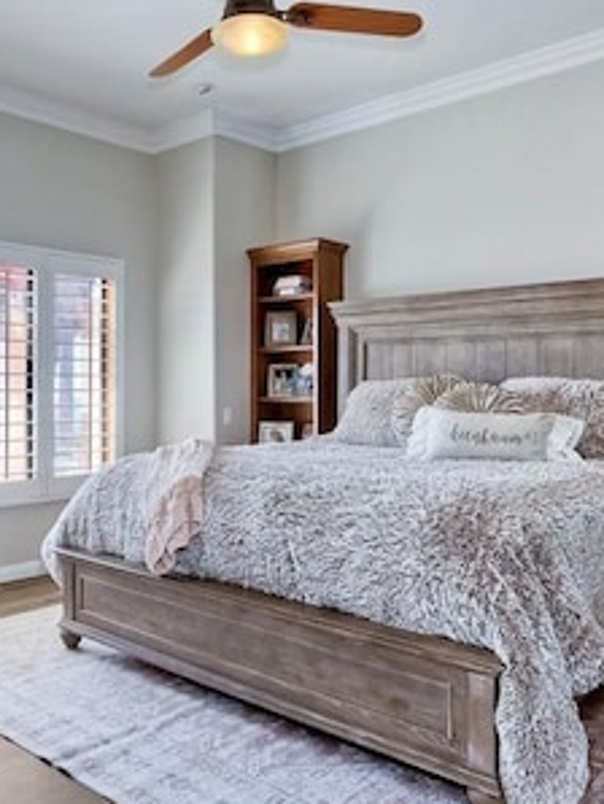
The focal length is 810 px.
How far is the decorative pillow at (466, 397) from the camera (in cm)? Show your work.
Edges: (437, 397), (498, 399)
Real span ≈ 31.8 cm
Span in pixels = √((498 - 437)² + (399 - 397)²) = 61 px
Distance = focal length · real span / span in pixels = 810 · 31.8 / 61 = 422.3 cm
